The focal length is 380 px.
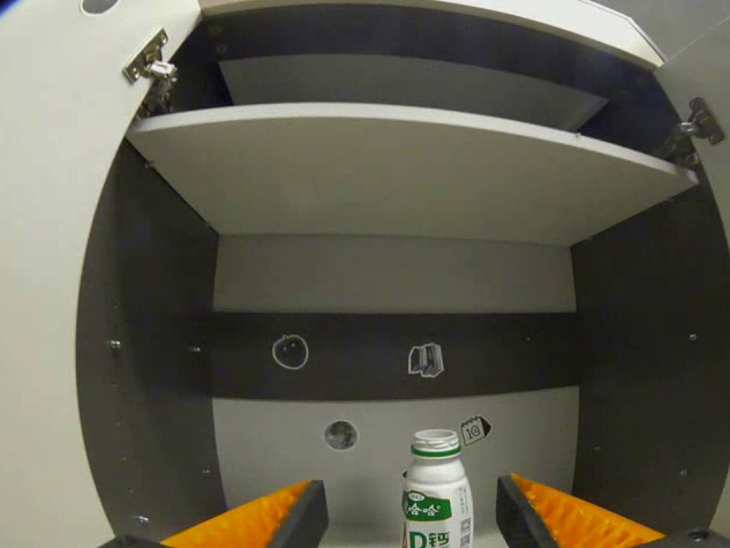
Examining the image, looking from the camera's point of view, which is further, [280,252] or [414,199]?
[280,252]

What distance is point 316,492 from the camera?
0.133 m

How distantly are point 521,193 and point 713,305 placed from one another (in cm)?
23.0

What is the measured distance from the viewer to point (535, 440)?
1.371 feet

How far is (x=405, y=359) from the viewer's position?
434mm

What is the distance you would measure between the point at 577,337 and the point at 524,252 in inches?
6.35

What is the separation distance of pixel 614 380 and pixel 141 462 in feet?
1.693

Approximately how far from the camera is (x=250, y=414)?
405mm

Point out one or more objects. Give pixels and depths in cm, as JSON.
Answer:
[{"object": "white bottle", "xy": [435, 517], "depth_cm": 22.4}]

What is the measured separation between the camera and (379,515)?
38.0 centimetres

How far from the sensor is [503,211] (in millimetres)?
390

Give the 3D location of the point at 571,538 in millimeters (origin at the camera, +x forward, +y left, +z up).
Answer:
(70, -60, -90)

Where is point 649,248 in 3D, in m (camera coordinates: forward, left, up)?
(0.323, -0.314, 0.042)

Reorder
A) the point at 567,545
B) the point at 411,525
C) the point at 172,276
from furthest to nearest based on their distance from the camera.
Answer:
the point at 172,276 > the point at 411,525 > the point at 567,545

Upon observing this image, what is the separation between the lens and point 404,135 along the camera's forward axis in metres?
0.259

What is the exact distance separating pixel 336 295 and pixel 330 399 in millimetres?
143

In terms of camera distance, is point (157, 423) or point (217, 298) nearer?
point (157, 423)

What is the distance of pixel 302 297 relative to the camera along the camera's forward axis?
44.9 centimetres
